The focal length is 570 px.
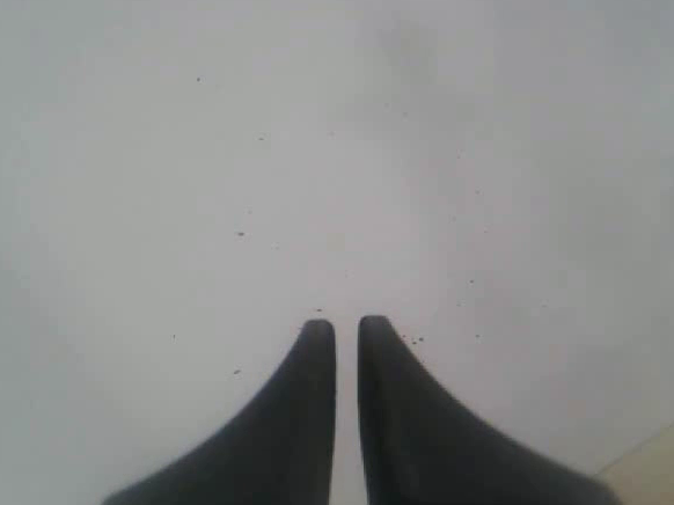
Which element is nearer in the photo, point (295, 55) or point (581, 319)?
point (295, 55)

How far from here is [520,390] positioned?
2.388 ft

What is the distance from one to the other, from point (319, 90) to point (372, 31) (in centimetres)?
8.1

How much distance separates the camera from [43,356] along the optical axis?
0.612 meters

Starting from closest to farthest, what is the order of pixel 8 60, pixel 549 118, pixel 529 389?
pixel 8 60
pixel 549 118
pixel 529 389

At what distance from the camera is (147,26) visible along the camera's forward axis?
0.539 meters

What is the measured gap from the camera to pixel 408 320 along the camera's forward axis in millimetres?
672

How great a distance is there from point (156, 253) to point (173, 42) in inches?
8.38

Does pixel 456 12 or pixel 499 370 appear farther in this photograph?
pixel 499 370

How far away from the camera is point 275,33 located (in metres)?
0.561

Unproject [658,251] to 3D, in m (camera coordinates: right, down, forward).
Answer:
(0.393, -0.001, 0.701)

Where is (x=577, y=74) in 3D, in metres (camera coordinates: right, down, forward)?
(0.266, -0.197, 0.624)

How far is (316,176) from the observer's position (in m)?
0.607

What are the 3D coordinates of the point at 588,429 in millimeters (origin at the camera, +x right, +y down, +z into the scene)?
(332, 232, 767)

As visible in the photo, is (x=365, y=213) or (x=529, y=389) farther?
(x=529, y=389)

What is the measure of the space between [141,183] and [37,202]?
0.099m

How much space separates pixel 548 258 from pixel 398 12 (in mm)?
332

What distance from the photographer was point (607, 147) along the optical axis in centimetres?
65.3

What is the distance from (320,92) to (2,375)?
0.443 metres

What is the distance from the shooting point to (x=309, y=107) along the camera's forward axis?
58.6cm

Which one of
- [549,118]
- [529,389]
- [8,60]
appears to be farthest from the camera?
[529,389]

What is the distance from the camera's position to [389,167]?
618 millimetres

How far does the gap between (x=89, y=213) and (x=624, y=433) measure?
72.2 cm
